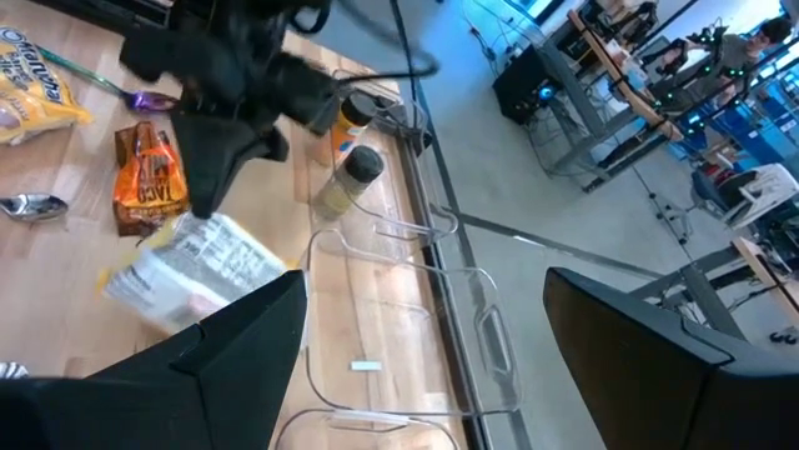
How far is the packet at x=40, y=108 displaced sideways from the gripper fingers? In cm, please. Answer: left by 34 centimetres
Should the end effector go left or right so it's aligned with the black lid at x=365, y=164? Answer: left
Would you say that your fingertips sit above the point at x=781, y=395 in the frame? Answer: yes
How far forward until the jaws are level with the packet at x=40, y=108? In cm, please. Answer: 28 centimetres
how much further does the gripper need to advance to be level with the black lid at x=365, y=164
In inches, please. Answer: 15 inches
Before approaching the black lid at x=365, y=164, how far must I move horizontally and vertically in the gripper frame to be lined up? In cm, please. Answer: left by 5 centimetres, down by 5 centimetres
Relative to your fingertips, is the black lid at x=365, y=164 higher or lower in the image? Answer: higher
